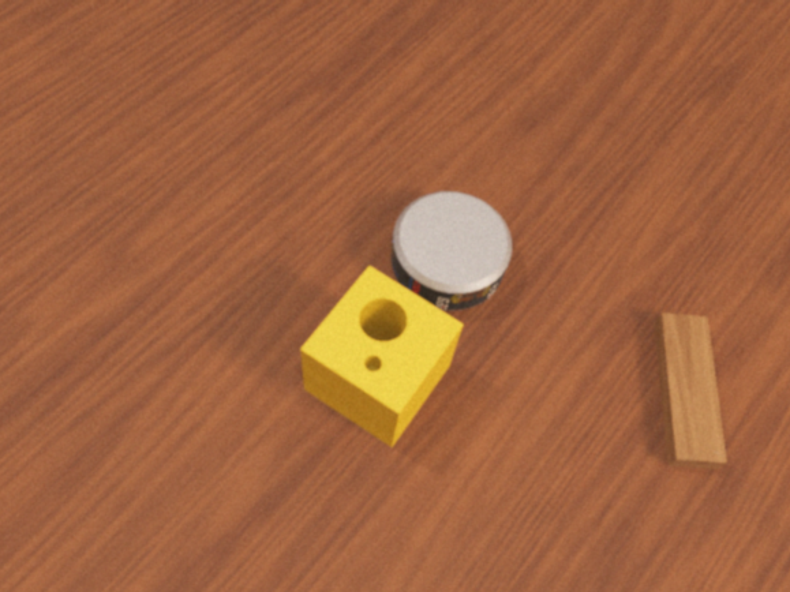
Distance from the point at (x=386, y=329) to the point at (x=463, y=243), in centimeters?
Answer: 8.3 centimeters
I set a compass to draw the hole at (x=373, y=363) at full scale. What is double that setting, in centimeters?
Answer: 1.1 centimeters
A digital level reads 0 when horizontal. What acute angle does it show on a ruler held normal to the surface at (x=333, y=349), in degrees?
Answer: 90 degrees
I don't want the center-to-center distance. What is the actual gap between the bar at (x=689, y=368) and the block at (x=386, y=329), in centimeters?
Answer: 15.2 centimeters
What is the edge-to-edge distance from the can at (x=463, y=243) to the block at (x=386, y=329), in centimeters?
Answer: 2.8 centimeters
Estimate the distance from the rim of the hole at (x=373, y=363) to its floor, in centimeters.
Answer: 1.8 centimeters
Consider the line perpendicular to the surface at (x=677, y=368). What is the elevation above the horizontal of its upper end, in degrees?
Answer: 90 degrees
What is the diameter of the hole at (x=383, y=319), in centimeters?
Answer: 3.0 centimeters
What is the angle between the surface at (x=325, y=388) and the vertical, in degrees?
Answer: 0 degrees
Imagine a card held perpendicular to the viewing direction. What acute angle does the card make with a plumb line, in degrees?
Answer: 61 degrees
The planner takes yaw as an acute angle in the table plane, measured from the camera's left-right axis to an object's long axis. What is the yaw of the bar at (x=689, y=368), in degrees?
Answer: 86 degrees
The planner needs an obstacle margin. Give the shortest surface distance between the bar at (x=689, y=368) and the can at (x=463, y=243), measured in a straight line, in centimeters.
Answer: 11.7 centimeters
